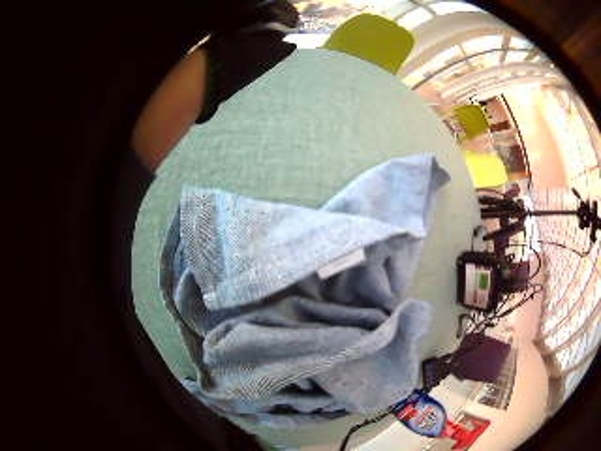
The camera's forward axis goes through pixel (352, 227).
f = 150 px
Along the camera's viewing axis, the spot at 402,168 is 175 mm out.
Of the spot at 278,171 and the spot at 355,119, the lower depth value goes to the spot at 278,171.
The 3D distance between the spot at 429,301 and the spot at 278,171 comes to 284 mm.
